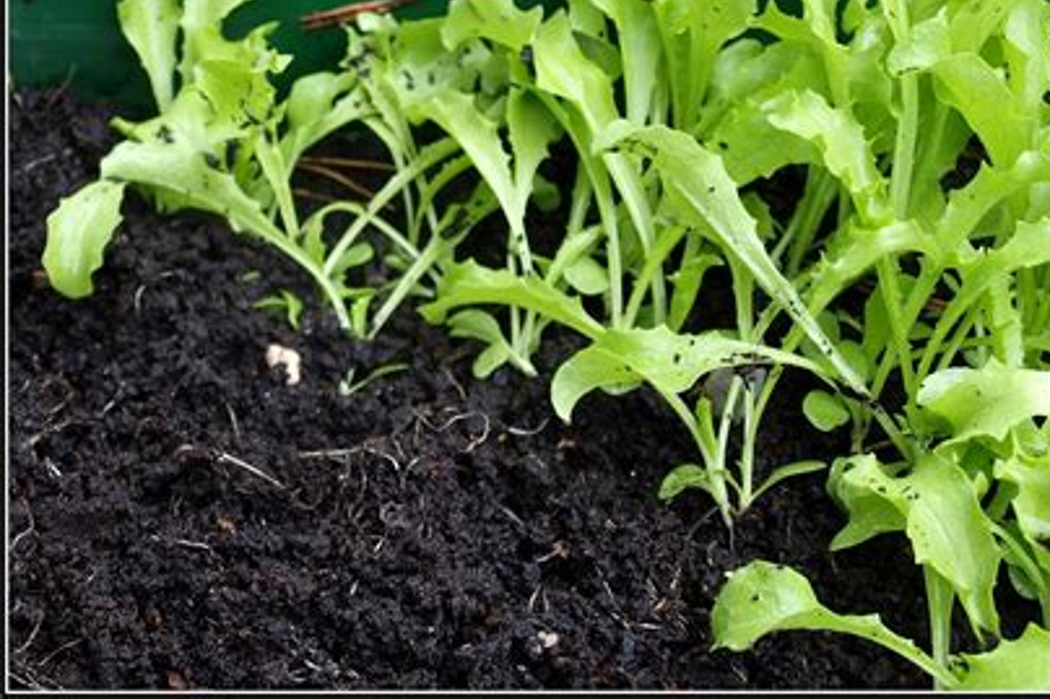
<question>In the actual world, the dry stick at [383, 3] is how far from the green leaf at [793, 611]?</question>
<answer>0.244 m</answer>
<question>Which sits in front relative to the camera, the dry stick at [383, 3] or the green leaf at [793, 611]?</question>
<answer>the green leaf</answer>
